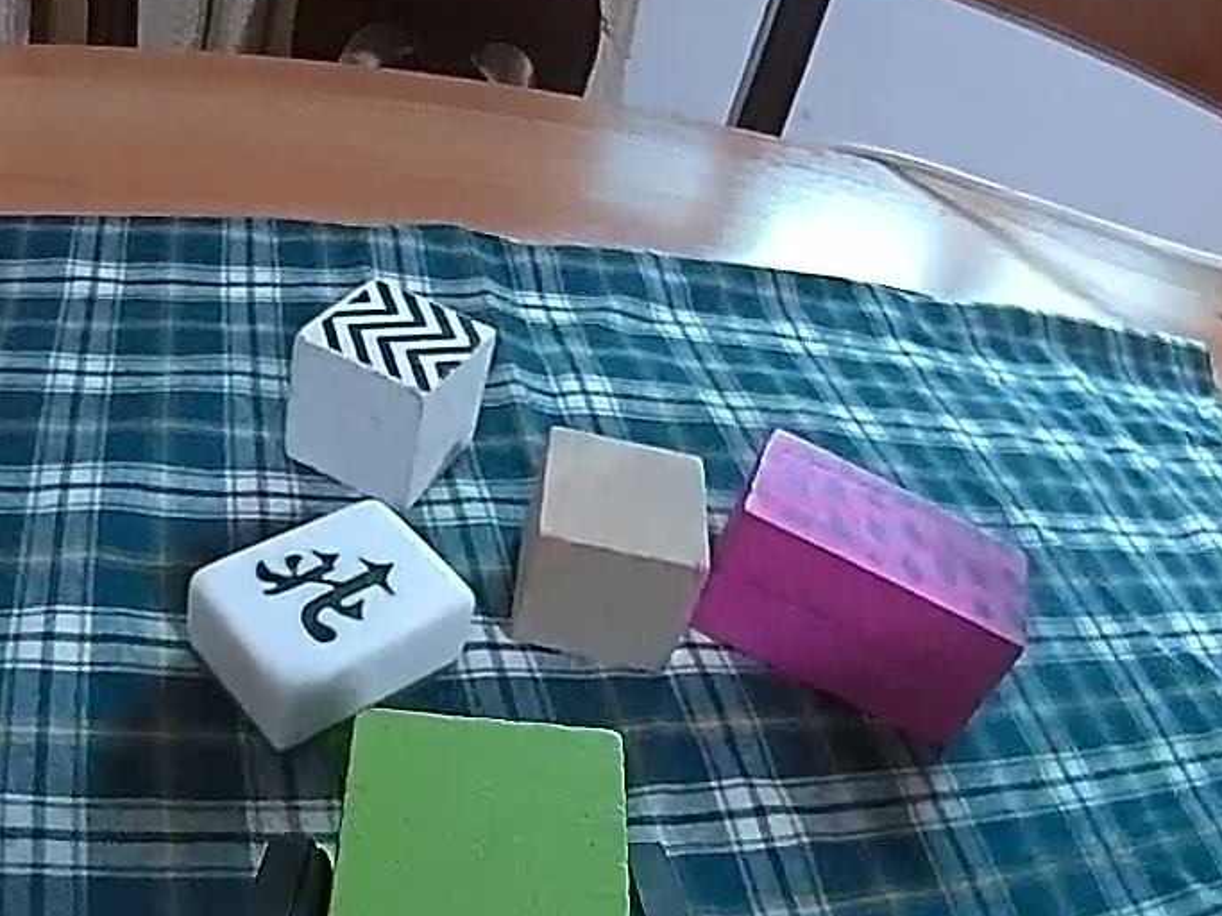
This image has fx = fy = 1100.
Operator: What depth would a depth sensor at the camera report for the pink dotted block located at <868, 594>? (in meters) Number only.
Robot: 0.190
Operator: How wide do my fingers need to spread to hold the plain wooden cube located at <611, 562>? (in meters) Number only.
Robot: 0.031
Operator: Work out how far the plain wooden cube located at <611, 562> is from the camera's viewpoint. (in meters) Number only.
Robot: 0.184
